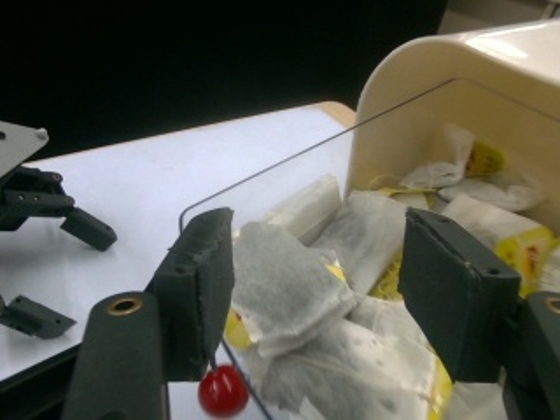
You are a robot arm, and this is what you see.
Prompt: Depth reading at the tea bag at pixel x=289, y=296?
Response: ~132 mm

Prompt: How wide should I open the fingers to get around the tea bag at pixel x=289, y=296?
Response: ~36 mm

